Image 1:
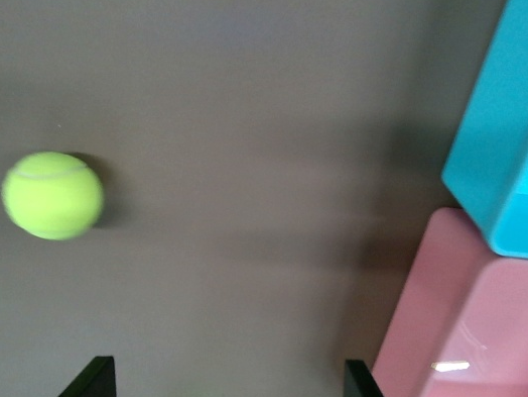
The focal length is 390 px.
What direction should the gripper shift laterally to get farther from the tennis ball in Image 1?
Right.
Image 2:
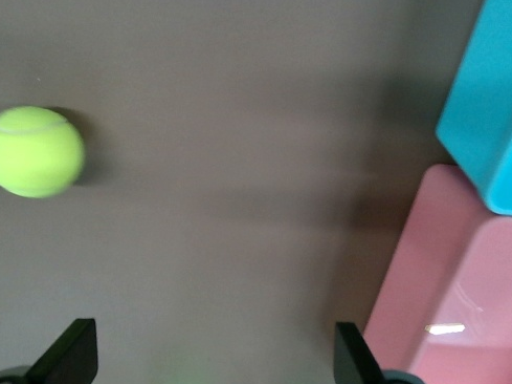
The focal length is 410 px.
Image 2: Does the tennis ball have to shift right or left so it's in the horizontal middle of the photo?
Right.
